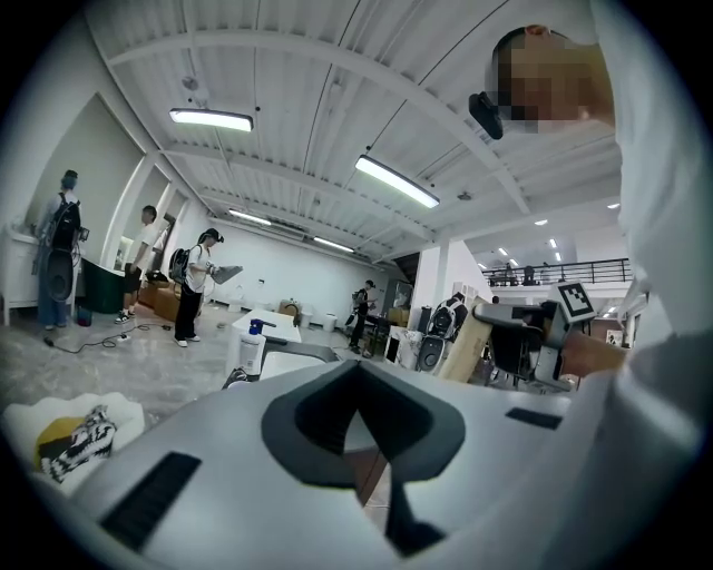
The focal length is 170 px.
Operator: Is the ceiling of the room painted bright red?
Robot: No, it's white.
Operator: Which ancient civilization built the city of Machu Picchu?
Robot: The Inca civilization built Machu Picchu.
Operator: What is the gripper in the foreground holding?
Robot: The gripper doesn't appear to be holding anything.
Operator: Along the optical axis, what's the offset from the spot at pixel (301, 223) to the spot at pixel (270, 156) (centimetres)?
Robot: -200
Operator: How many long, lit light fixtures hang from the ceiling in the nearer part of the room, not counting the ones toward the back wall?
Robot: Two
